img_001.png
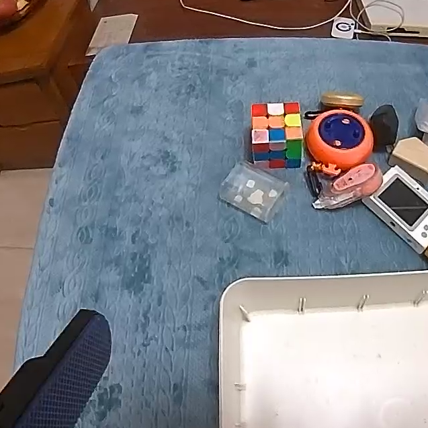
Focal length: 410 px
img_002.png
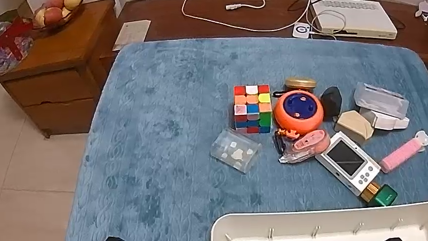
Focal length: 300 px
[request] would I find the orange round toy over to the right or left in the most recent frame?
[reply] Right
